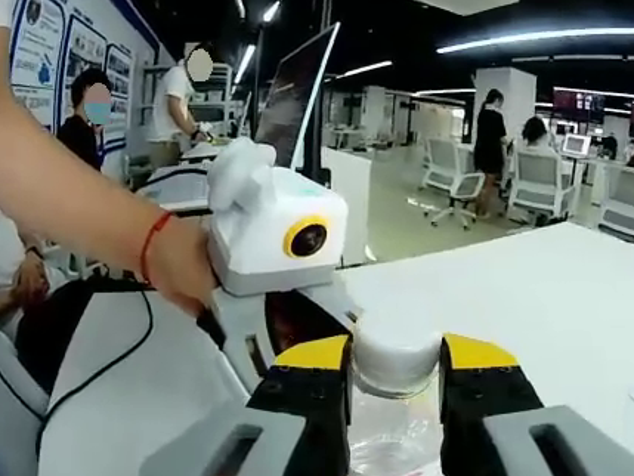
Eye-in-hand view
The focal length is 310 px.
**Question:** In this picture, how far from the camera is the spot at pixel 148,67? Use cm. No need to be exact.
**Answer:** The spot at pixel 148,67 sits about 394 cm away.

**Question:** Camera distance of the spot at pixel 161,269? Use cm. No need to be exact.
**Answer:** About 21 cm from the camera.

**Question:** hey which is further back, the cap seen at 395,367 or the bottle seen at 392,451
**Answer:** My answer is the bottle.

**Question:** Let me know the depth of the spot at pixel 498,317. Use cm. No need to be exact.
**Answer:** Roughly 37 cm from the viewpoint.

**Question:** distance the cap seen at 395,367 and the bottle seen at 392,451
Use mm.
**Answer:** Straight line: 176 mm.

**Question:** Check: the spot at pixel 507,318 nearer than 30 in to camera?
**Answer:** yes

